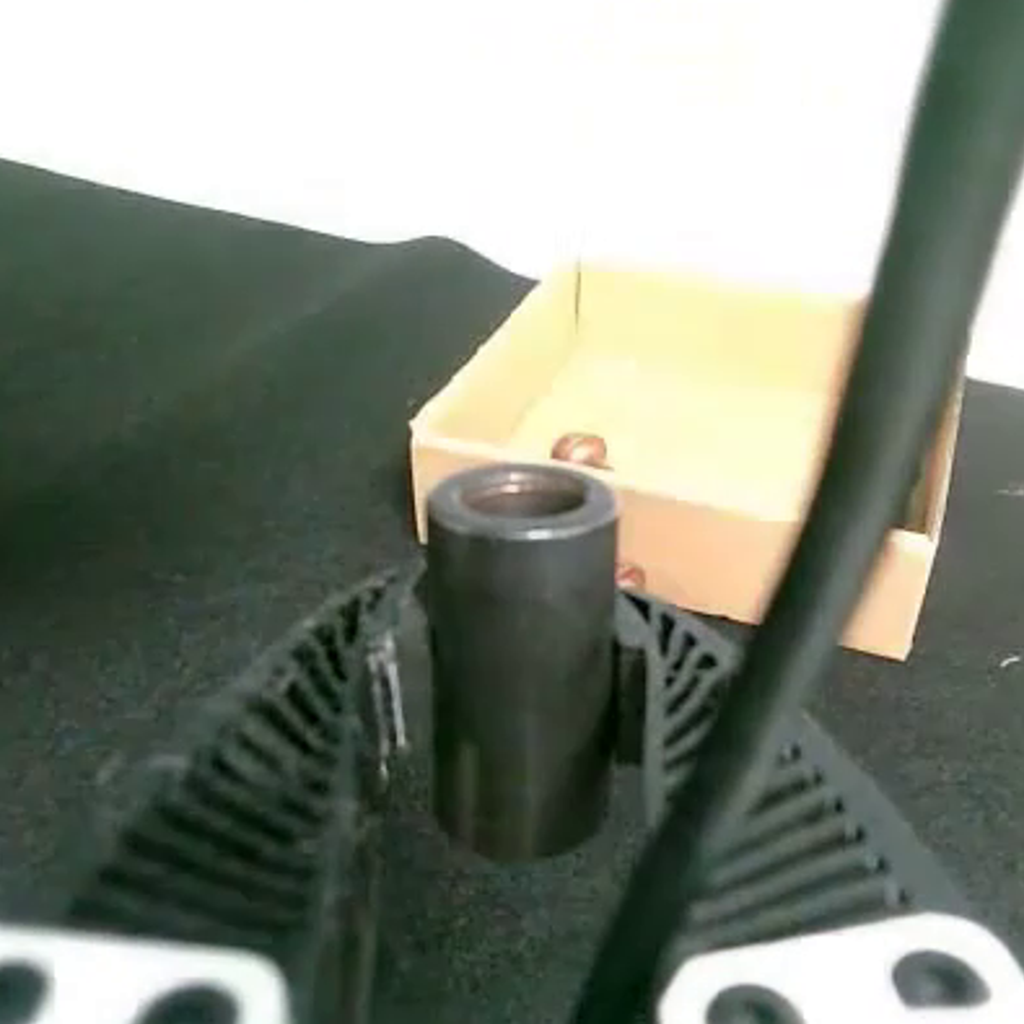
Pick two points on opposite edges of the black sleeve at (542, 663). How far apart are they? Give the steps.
True span ≈ 1.8 cm
Endpoints: (432, 662), (616, 665)
Span in the image = √((616 − 432)² + (665 − 662)²) = 184 px
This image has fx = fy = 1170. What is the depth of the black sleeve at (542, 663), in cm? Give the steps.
Distance from the camera = focal length × true span / span in the image = 1170 × 1.8 / 184 = 11.4 cm
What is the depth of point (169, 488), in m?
0.377
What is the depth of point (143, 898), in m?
0.083
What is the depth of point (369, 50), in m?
0.499
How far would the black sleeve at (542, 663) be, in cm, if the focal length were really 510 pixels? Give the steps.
Distance from the camera = focal length × true span / span in the image = 510 × 1.8 / 184 = 5.0 cm
